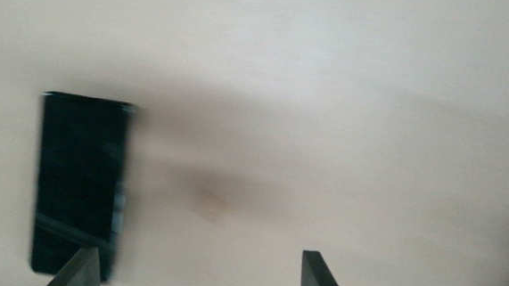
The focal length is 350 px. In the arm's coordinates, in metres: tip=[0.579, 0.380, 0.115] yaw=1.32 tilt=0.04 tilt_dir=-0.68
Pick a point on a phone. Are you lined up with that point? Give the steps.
Phone: pixel (79, 202)
Where the gripper would land: (214, 181)
Offset right in the picture: about -0.107 m
Offset up in the picture: about -0.012 m
Picture right, in the arm's axes = (cos(yaw), sin(yaw)) = (cos(1.32), sin(1.32)) = (0.248, 0.969)
Picture up, in the arm's axes = (-sin(yaw), cos(yaw)) = (-0.969, 0.248)
Move = offset right * picture right + offset up * picture up = -0.107 * (0.248, 0.969) + (-0.012) * (-0.969, 0.248) = (-0.015, -0.107) m
Goal = tip + move = (0.579, 0.380) + (-0.015, -0.107) = (0.564, 0.273) m
Distance to move = sqrt((-0.015)^2 + (-0.107)^2) = 0.108 m
Lined up (within 0.02 m)? 0.108 >= 0.02, so no
